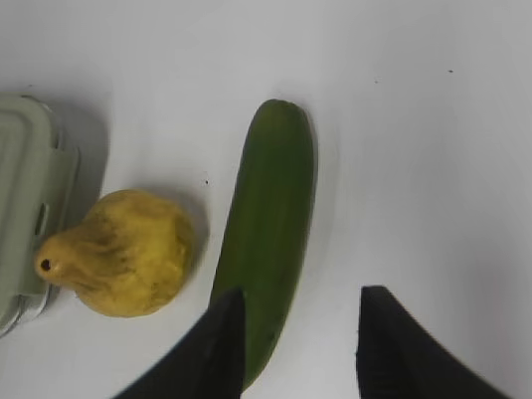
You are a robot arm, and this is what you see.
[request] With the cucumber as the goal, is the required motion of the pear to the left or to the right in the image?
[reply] Right
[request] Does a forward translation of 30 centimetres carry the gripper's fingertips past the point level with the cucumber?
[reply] Yes
